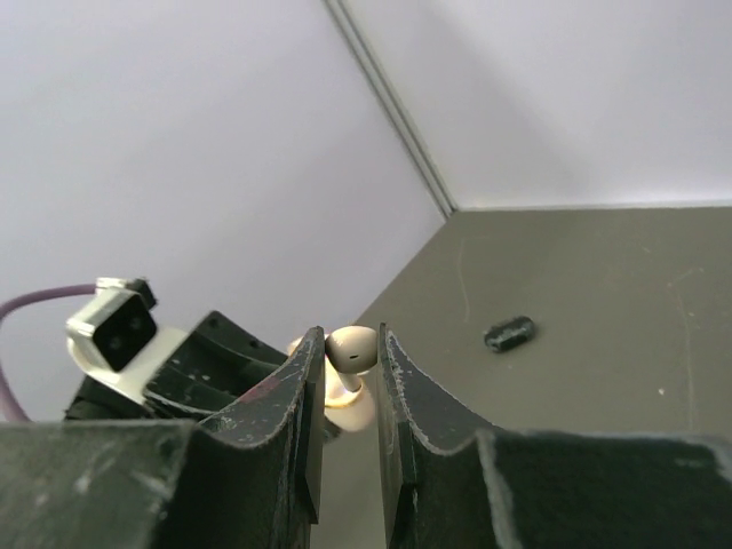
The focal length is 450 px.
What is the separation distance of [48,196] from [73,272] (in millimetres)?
109

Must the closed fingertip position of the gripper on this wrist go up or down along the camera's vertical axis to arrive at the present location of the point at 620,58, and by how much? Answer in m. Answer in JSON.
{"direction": "up", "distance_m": 0.303}

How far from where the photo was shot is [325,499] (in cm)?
56.6

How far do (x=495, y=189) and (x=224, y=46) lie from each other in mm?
550

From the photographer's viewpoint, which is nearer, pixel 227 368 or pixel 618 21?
pixel 227 368

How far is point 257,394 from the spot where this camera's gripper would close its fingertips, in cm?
6.0

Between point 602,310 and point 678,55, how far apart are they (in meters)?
0.316

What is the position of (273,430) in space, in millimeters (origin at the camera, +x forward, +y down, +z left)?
(70, 24, 14)

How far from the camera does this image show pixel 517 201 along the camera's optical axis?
0.869 m

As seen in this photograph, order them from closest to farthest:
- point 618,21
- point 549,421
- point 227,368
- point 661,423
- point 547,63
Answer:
point 227,368, point 661,423, point 549,421, point 618,21, point 547,63

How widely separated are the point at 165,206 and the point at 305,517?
70.9 centimetres

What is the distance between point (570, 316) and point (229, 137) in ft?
1.922

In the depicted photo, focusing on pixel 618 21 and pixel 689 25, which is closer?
pixel 689 25

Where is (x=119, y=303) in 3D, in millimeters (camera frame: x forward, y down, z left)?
(278, 16, 154)

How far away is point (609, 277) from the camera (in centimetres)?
59.3

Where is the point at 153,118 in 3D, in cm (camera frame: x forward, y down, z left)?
(66.9, -24.0, 31.9)

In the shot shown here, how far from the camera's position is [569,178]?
75.3cm

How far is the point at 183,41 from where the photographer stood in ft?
2.233

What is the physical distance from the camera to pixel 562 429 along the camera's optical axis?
0.468 m

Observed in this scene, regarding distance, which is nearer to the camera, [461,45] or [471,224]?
[461,45]

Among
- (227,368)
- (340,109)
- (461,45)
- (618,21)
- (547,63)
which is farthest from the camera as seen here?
(340,109)

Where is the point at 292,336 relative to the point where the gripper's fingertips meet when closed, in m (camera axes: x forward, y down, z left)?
(0.687, 0.089, 0.133)

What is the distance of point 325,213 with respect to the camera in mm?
851

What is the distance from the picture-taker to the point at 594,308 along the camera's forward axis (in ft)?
1.866

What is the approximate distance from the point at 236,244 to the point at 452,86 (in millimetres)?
466

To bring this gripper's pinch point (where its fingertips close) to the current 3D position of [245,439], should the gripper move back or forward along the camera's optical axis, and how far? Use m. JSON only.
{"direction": "back", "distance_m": 0.083}

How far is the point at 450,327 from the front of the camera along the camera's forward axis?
69.1 centimetres
